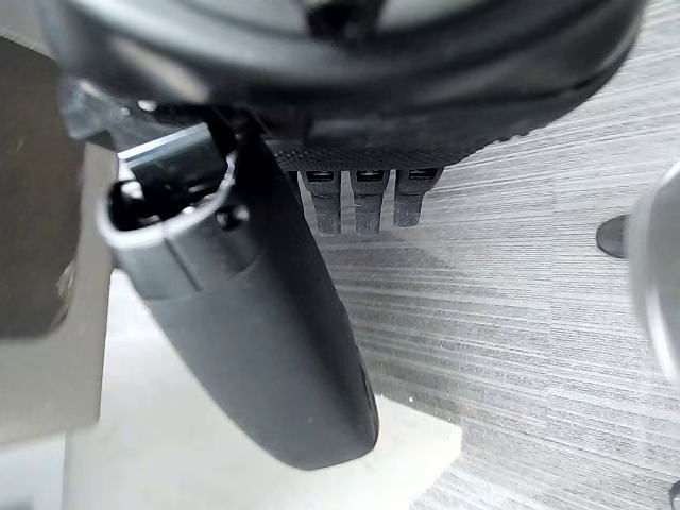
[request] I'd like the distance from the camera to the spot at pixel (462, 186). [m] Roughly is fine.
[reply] I'd say 0.66 m.
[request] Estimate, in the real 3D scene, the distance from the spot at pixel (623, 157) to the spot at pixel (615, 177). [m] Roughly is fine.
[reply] About 0.03 m, straight-line.
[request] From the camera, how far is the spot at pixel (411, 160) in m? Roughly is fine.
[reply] About 0.09 m from the camera.
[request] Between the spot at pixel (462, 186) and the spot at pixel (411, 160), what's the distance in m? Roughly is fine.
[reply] That's roughly 0.63 m.
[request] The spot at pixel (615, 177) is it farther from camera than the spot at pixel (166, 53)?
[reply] yes
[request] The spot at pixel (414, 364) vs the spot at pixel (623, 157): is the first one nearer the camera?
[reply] no
